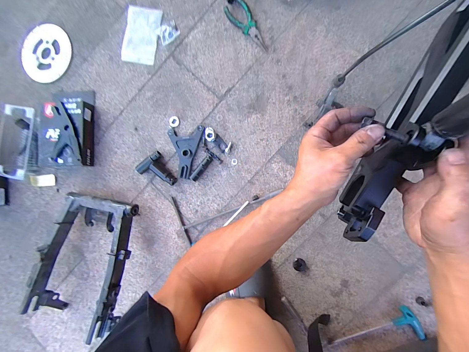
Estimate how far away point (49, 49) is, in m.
0.640
